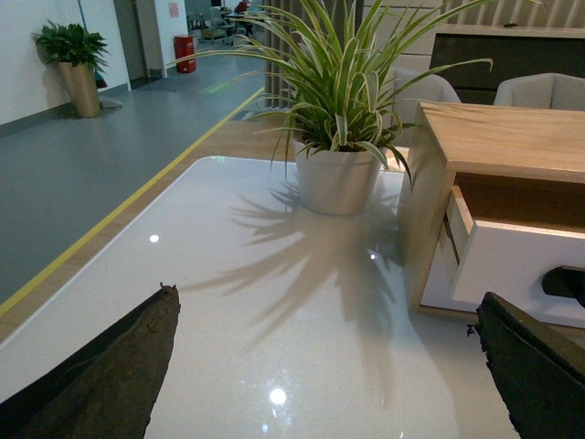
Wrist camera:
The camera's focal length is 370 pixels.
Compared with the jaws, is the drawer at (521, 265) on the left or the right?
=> right
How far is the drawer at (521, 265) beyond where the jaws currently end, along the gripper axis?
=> roughly 15.7 centimetres
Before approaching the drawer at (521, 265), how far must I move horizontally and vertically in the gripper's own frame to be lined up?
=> 17.5 centimetres to the right, 10.4 centimetres down
